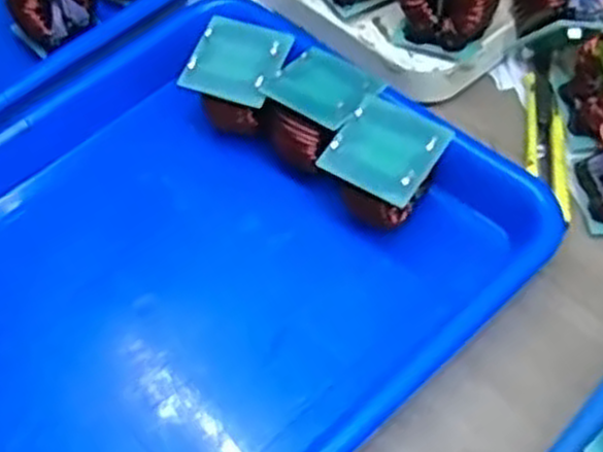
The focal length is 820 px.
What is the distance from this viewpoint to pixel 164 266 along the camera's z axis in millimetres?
403

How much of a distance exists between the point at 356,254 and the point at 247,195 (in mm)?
68

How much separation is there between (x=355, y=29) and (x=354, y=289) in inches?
6.05

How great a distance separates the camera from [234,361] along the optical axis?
369 millimetres

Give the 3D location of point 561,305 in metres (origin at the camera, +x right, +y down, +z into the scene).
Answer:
(0.119, 0.037, 0.382)

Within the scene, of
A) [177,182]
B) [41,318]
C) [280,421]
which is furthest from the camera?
[177,182]

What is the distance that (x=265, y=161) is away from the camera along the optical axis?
438 millimetres

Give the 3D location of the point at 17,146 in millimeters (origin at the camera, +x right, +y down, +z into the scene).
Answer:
(-151, -42, 429)

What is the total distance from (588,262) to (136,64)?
0.261 m

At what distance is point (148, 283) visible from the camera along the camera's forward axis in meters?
0.398

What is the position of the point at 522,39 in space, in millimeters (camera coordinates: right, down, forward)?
(119, -101, 451)

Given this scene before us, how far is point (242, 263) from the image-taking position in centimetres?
40.1

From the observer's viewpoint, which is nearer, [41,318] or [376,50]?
[41,318]

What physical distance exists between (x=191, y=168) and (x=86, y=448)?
161mm

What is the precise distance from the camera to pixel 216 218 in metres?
0.417

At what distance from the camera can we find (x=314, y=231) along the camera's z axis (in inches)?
16.10

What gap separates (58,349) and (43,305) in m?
0.025

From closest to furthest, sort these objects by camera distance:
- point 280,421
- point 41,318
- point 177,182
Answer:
point 280,421 → point 41,318 → point 177,182

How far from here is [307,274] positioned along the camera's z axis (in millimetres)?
396

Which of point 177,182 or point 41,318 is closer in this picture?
point 41,318

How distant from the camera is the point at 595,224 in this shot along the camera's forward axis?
0.396 metres

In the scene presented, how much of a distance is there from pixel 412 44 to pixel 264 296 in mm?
159
